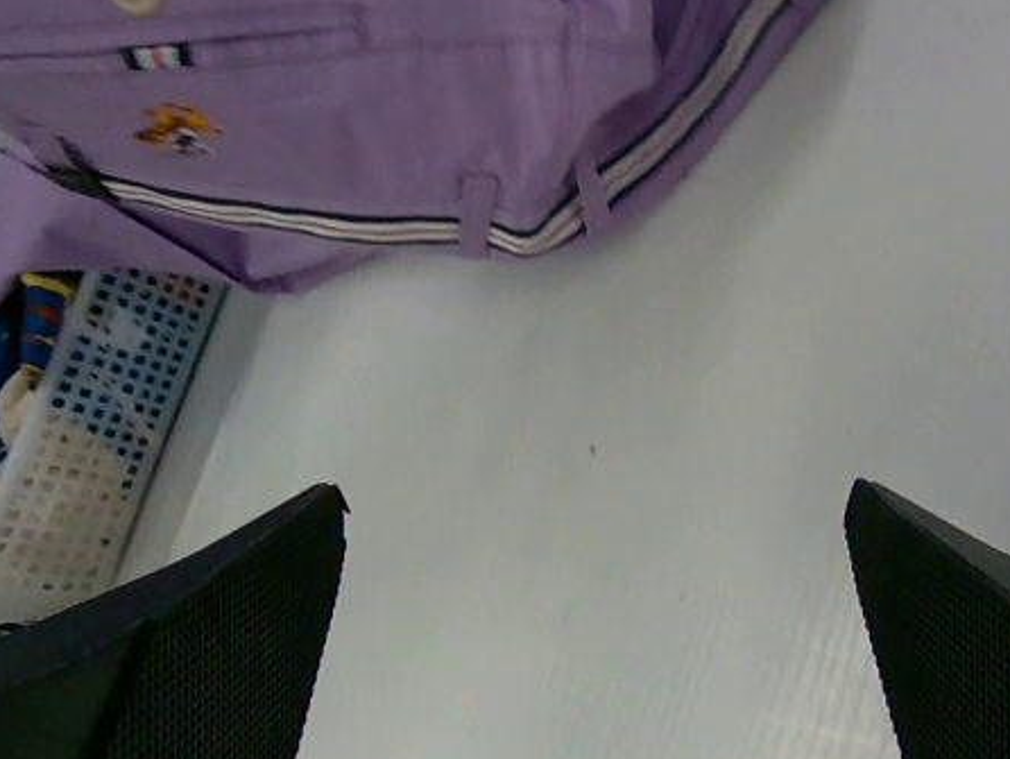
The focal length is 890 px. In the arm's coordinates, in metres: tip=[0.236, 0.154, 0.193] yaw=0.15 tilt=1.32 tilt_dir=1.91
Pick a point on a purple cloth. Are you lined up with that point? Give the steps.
Purple cloth: pixel (474, 46)
Going straight down, the gripper lands at: (936, 623)
Error right in the image ~ -0.101 m
Error up in the image ~ 0.204 m
Image right, in the arm's axes = (cos(yaw), sin(yaw)) = (cos(0.15), sin(0.15)) = (0.989, 0.149)
Image up, in the arm's axes = (-sin(yaw), cos(yaw)) = (-0.149, 0.989)
Move = error right * image right + error up * image up = -0.101 * (0.989, 0.149) + 0.204 * (-0.149, 0.989) = (-0.130, 0.187) m
Goal = tip + move = (0.236, 0.154) + (-0.130, 0.187) = (0.106, 0.341) m
Distance to move = sqrt((-0.130)**2 + 0.187**2) = 0.228 m
Lined up (within 0.02 m)? 0.228 >= 0.02, so no
